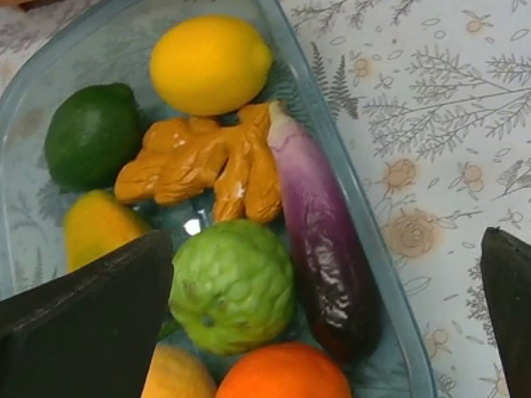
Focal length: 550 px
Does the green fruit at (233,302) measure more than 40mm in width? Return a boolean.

True

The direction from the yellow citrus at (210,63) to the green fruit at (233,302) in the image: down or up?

down

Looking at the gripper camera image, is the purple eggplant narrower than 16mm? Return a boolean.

False

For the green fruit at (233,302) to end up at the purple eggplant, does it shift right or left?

right

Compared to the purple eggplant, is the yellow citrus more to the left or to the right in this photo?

left

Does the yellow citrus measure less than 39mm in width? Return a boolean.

False

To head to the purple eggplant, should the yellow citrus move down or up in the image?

down

